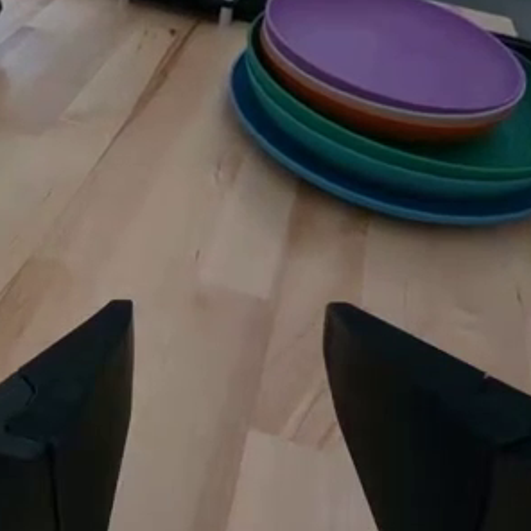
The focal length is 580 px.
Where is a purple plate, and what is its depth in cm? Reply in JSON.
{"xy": [391, 45], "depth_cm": 43.3}
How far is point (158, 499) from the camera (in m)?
0.238
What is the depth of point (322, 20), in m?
0.442
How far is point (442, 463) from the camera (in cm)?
6.7
